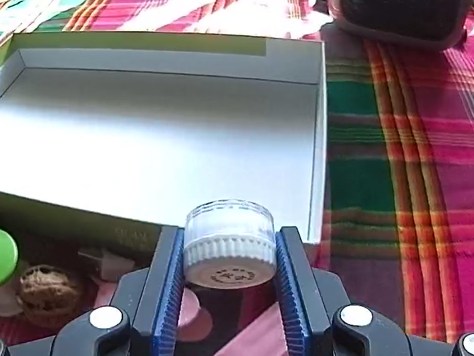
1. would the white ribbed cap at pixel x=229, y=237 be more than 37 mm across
nope
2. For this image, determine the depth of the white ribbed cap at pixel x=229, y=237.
105 mm
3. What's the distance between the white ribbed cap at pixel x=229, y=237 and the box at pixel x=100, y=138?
164 mm
